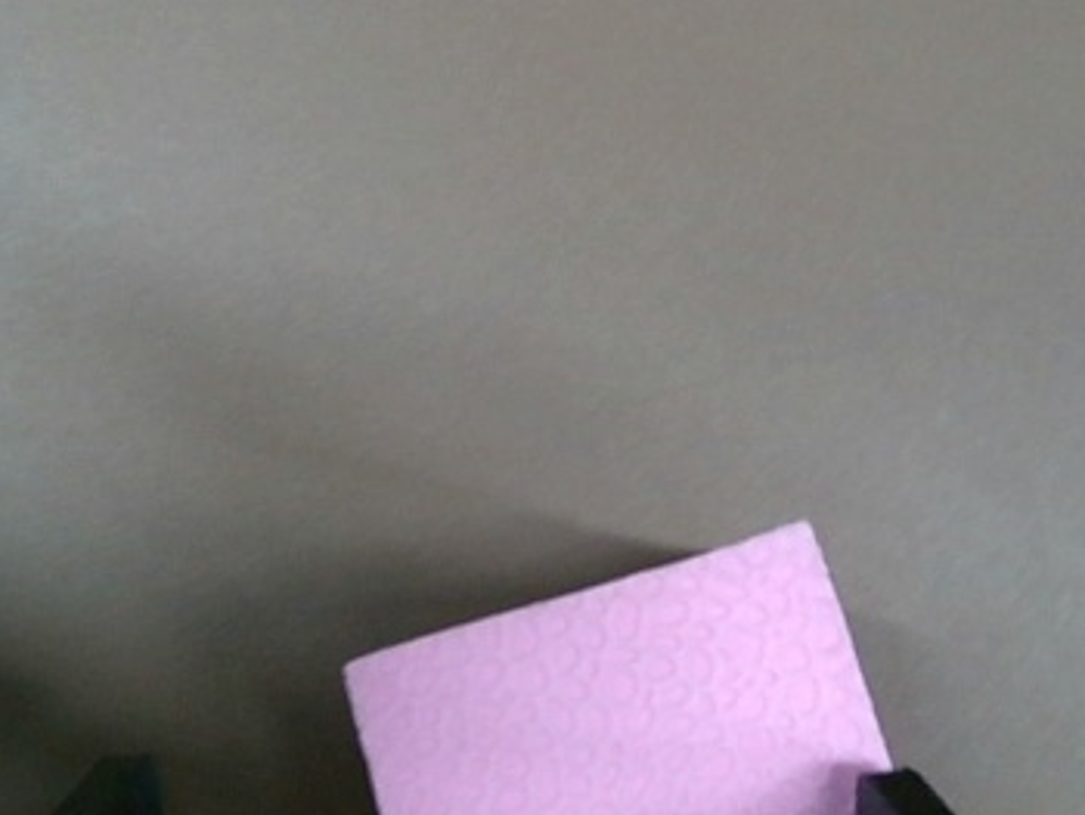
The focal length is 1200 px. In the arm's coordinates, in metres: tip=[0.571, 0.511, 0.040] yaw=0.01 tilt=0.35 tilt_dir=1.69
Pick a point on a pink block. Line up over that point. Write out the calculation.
Pink block: at (612, 766)
Going straight down, the gripper lands at: (517, 767)
Error right in the image ≈ 0.013 m
Error up in the image ≈ 0.002 m
Image right, in the arm's axes = (cos(yaw), sin(yaw)) = (cos(0.01), sin(0.01)) = (1.000, 0.010)
Image up, in the arm's axes = (-sin(yaw), cos(yaw)) = (-0.010, 1.000)
Move = error right × image right + error up × image up = 0.013 × (1.000, 0.010) + 0.002 × (-0.010, 1.000) = (0.013, 0.002) m
Target = tip + move = (0.571, 0.511) + (0.013, 0.002) = (0.584, 0.513) m
Length of the move = √(0.013² + 0.002²) = 0.013 m
Lined up before the move (within 0.02 m)? 0.013 < 0.02, so yes
